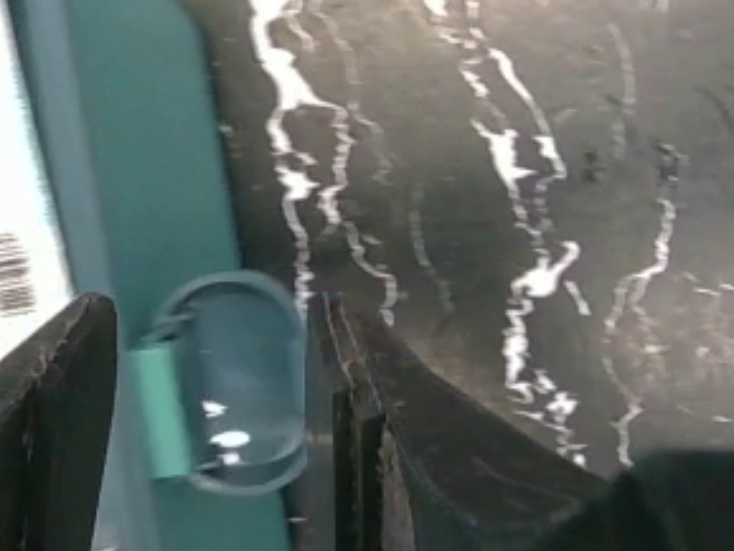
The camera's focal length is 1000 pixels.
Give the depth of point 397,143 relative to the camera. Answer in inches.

I'd say 12.2 inches.

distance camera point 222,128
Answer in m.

It's about 0.315 meters away.

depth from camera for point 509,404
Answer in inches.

The camera is 12.7 inches from point 509,404.

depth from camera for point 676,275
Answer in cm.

Somewhere near 31.0 centimeters.

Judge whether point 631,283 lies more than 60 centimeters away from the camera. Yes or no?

no

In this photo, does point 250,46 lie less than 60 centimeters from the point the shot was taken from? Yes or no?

yes

